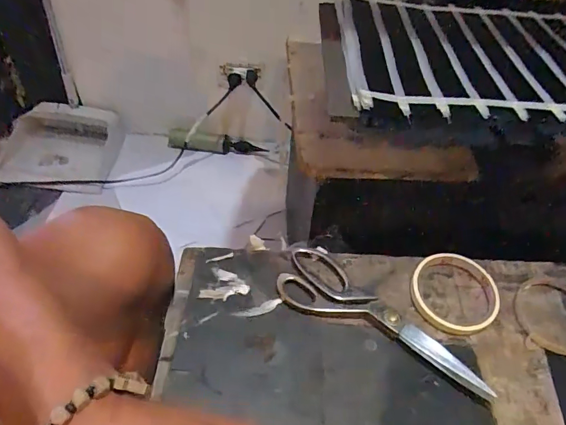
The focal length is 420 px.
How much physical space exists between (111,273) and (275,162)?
802mm

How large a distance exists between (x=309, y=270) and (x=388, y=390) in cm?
14.3

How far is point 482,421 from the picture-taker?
1.204 feet

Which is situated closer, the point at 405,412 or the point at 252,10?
the point at 405,412

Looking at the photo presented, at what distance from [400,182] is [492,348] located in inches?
8.66

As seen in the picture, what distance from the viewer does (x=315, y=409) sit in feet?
1.195

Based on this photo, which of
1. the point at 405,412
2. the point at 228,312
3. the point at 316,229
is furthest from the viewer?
the point at 316,229

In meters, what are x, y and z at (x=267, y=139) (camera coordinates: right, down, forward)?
(-0.044, -0.206, 1.186)

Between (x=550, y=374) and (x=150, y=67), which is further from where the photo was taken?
(x=150, y=67)

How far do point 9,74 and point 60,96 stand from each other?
0.134m

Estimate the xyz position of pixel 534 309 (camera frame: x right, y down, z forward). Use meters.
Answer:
(0.266, 0.102, 0.440)

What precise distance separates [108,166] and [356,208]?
0.877m

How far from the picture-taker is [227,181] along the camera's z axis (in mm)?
1118

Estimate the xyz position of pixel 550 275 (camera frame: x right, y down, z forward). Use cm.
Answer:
(30.1, 7.1, 46.8)

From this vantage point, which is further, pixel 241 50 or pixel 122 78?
pixel 122 78

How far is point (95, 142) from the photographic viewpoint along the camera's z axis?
1161mm

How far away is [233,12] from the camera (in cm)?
81.5

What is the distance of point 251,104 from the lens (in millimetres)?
1071

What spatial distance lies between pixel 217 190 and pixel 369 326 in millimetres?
758

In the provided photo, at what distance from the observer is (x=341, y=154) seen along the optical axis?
1.755 feet

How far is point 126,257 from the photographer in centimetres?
39.2

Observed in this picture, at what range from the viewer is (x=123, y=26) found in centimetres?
103.6

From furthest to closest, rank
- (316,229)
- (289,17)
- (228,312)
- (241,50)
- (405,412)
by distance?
(241,50), (289,17), (316,229), (228,312), (405,412)
